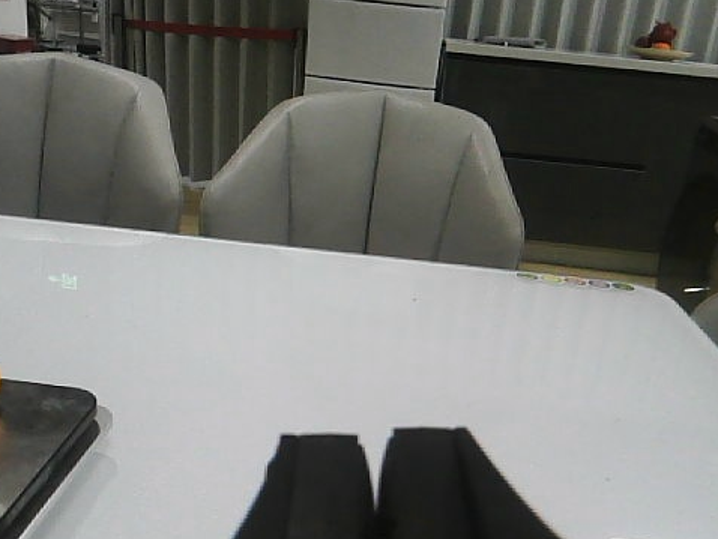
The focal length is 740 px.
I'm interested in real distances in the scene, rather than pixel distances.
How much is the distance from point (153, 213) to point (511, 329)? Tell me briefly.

Just about 60.3 cm.

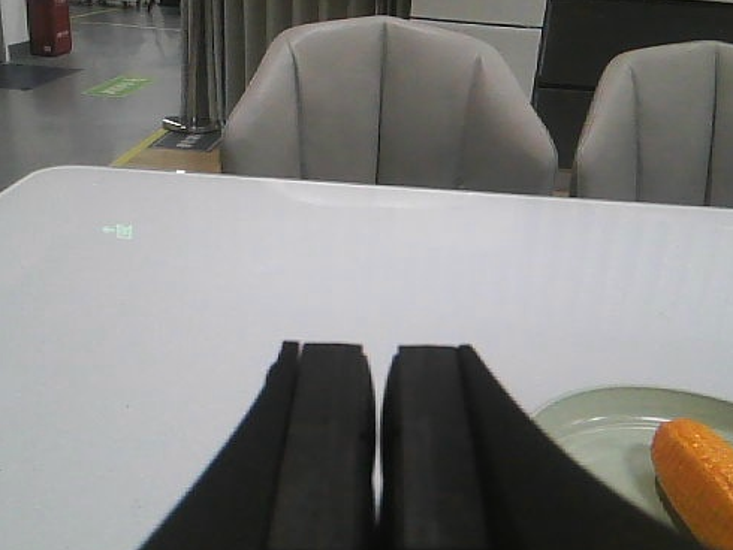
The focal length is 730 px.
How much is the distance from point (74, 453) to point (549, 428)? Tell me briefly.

Just about 26.1 cm.

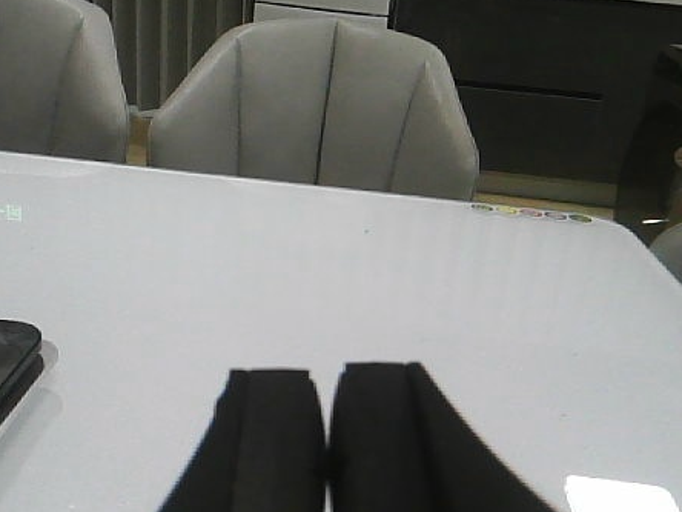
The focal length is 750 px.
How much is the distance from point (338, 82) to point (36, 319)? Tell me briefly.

Just about 73.4 cm.

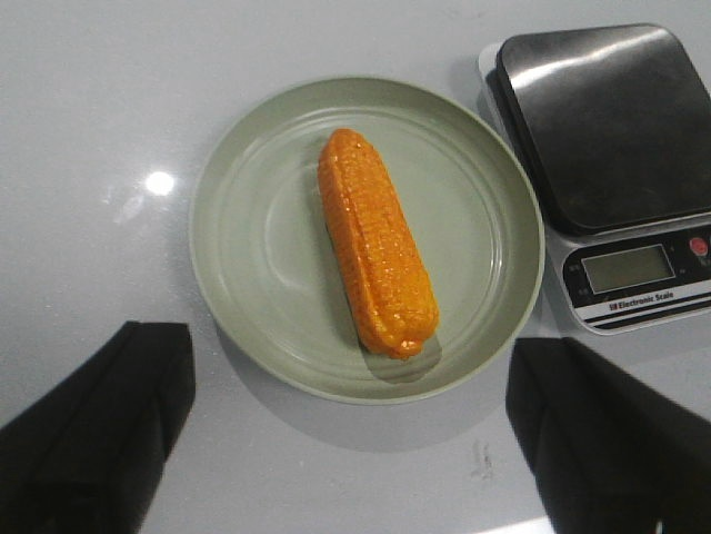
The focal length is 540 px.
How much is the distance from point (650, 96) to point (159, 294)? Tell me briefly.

Just about 32.5 cm.

